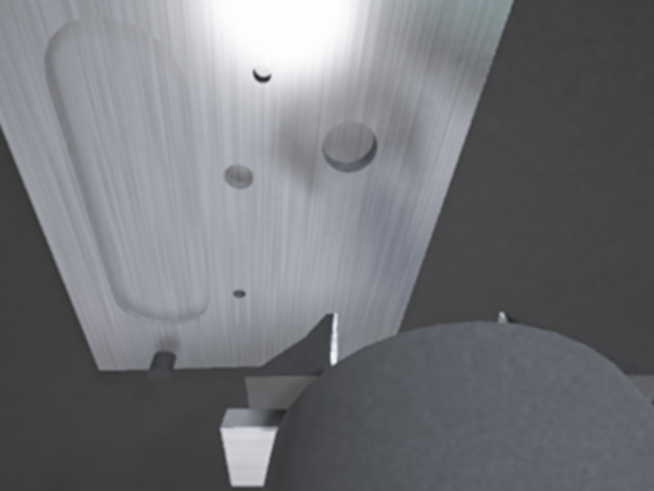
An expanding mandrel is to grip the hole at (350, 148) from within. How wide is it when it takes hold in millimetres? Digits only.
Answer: 21
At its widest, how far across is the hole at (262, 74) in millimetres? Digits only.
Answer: 6
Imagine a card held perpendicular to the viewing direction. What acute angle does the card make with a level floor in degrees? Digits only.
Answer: 40
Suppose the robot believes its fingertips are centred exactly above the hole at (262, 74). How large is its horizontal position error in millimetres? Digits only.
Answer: 85
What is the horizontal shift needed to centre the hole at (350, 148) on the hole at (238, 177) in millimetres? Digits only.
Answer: 43
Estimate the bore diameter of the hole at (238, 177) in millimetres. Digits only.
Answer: 11
